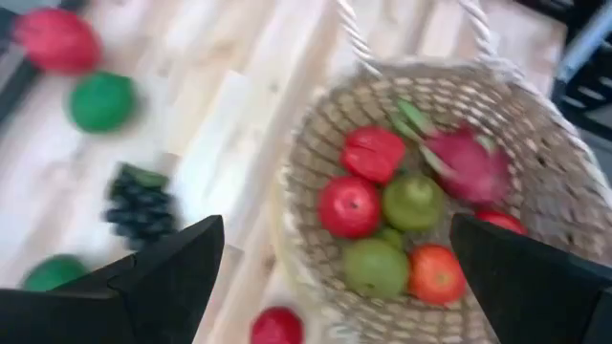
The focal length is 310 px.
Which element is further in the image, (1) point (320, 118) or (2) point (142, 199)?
(2) point (142, 199)

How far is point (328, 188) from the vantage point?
376 millimetres

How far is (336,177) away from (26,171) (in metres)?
0.41

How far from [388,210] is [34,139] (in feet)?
1.55

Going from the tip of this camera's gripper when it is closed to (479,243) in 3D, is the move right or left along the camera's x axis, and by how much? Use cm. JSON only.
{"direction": "right", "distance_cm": 4.0}

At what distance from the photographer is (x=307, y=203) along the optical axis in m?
0.37

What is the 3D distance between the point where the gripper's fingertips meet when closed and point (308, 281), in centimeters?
14.8

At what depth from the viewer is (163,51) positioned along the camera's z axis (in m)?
0.45

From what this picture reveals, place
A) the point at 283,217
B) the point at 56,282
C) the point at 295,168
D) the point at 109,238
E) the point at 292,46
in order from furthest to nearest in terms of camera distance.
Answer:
the point at 292,46
the point at 109,238
the point at 56,282
the point at 295,168
the point at 283,217

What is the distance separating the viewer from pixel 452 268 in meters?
0.36

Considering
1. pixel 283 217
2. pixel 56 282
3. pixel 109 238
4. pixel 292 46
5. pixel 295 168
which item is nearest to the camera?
pixel 283 217

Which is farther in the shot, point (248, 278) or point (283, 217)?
point (248, 278)

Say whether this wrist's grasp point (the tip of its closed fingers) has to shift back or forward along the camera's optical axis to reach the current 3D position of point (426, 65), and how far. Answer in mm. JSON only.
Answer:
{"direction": "forward", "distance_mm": 172}

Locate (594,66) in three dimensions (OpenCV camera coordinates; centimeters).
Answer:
(54.5, -20.8, 58.6)

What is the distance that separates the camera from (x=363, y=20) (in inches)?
19.63

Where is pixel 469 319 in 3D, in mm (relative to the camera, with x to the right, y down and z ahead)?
(181, 164, 347)

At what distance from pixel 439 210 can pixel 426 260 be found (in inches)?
2.44

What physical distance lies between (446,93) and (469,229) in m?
0.32

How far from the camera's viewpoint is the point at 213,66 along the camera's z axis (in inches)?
17.98

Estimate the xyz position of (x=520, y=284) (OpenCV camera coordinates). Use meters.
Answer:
(0.052, 0.027, 0.076)

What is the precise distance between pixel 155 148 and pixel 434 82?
0.37 metres

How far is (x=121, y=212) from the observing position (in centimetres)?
36.5

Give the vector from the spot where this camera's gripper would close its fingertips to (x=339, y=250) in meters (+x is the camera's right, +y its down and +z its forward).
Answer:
(0.029, 0.075, 0.277)

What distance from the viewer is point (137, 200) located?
1.224 ft

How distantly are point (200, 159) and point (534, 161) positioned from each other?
41.1 cm

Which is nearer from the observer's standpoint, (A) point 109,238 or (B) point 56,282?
(B) point 56,282

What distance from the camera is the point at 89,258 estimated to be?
0.39 meters
